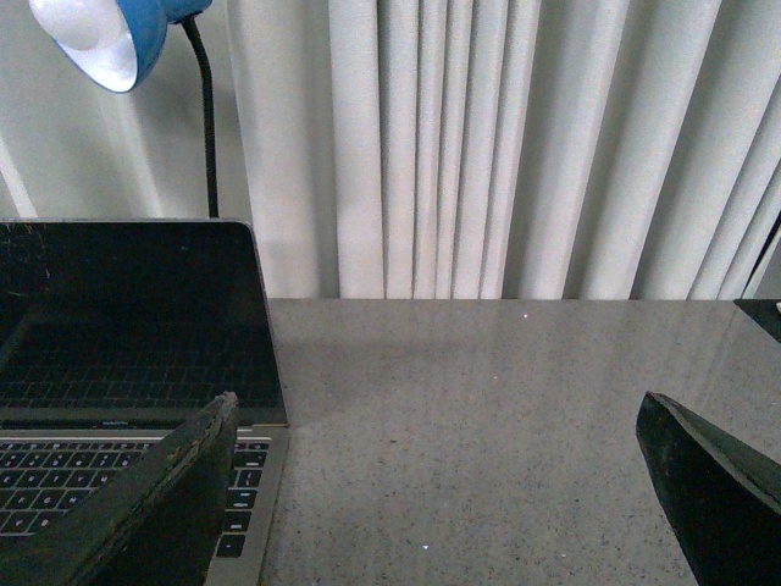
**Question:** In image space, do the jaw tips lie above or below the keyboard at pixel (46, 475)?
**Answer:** In the photo, the jaw tips are above the keyboard at pixel (46, 475).

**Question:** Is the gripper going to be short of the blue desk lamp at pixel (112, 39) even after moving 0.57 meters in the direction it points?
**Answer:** No.

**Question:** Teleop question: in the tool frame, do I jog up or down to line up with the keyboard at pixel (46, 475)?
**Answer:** Go down.

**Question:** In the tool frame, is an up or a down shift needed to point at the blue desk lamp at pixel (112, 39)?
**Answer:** You'd move up.

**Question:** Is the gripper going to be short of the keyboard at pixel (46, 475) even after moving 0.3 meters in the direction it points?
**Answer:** No.

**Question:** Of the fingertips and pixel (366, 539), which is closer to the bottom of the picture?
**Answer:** Pixel (366, 539) is closer to the bottom edge than the fingertips.

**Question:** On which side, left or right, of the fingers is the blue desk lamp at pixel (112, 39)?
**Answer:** Left.

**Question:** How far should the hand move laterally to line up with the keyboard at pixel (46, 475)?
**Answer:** Approximately 285 millimeters left.

